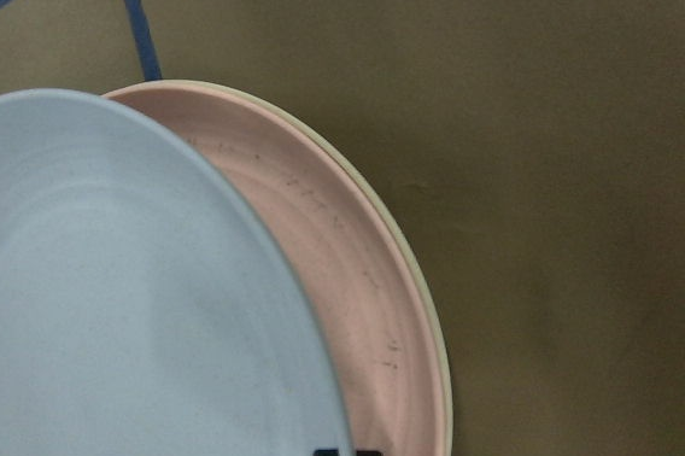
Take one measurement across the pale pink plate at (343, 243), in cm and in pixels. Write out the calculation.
Real size ≈ 15.1 cm
Edges: (196, 82), (450, 439)
Size in the image = √((450 − 196)² + (439 − 82)²) = 438 px
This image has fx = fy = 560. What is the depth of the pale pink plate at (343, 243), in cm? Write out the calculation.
Depth = focal length × real size / size in the image = 560 × 15.1 / 438 = 19.3 cm
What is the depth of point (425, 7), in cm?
20.0
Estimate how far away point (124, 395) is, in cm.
19.6
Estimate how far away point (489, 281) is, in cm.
19.3
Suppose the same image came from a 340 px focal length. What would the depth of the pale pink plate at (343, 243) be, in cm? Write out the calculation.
Depth = focal length × real size / size in the image = 340 × 15.1 / 438 = 11.7 cm
